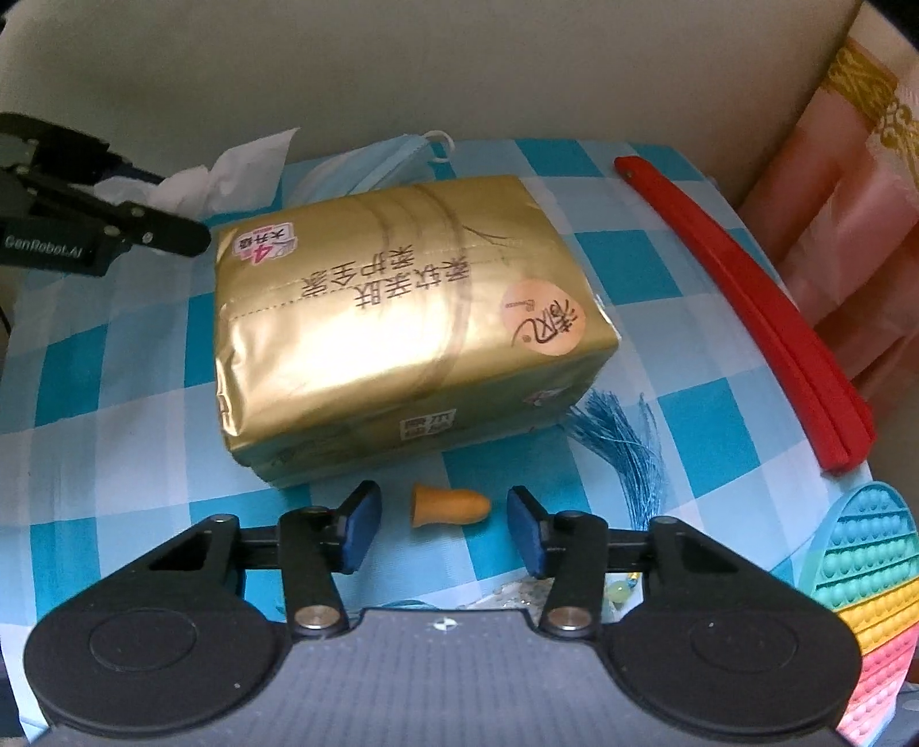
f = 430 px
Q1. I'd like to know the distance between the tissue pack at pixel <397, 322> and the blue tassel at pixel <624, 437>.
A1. The distance is about 12.0 centimetres.

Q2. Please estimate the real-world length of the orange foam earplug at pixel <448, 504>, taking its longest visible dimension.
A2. I'd say 3.1 centimetres.

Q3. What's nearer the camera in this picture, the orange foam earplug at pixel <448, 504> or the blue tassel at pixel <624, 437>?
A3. The orange foam earplug, I think.

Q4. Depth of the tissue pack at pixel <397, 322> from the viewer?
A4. I'd estimate 13.1 centimetres.

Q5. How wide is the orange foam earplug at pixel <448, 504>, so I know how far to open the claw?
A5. Looks like 1.4 centimetres.

